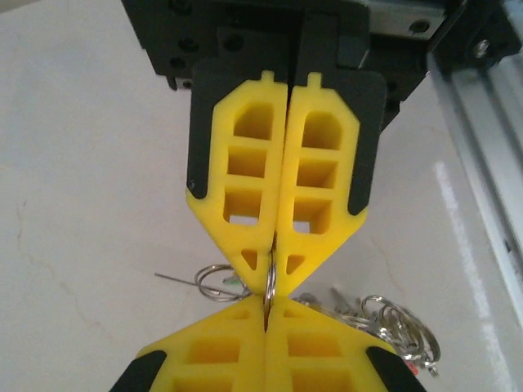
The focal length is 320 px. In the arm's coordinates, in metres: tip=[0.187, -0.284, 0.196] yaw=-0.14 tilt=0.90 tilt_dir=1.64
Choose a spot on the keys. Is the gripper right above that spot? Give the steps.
Keys: at (386, 321)
Where the gripper would land: (328, 331)
Error right in the image: about 0.043 m
Error up in the image: about 0.005 m
Image right, in the arm's axes = (cos(yaw), sin(yaw)) = (cos(-0.14), sin(-0.14)) = (0.990, -0.140)
Image up, in the arm's axes = (-sin(yaw), cos(yaw)) = (0.140, 0.990)
Move = error right * image right + error up * image up = 0.043 * (0.990, -0.140) + 0.005 * (0.140, 0.990) = (0.043, -0.001) m
Target = tip + move = (0.187, -0.284) + (0.043, -0.001) = (0.230, -0.285) m
Distance to move = sqrt(0.043^2 + (-0.001)^2) = 0.043 m
Lined up (within 0.02 m)? 0.043 >= 0.02, so no
